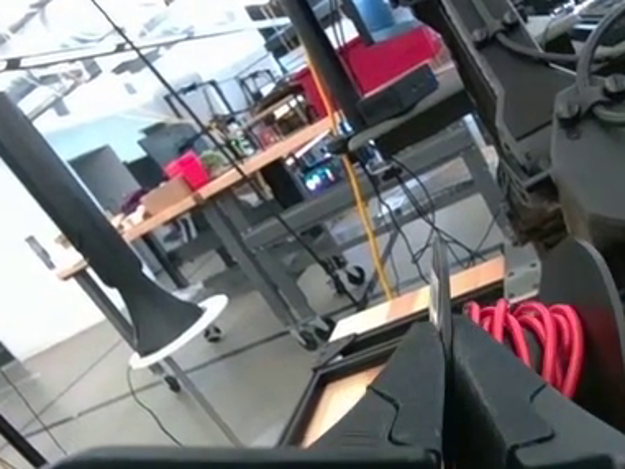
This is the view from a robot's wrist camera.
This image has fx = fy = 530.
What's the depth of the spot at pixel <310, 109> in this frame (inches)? about 93.3 inches
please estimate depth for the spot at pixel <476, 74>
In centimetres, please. about 37.0 centimetres
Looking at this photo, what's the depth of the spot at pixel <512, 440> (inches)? about 2.2 inches
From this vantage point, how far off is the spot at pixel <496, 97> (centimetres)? about 34.7 centimetres
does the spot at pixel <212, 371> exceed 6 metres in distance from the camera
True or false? false
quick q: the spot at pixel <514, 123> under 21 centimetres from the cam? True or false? false
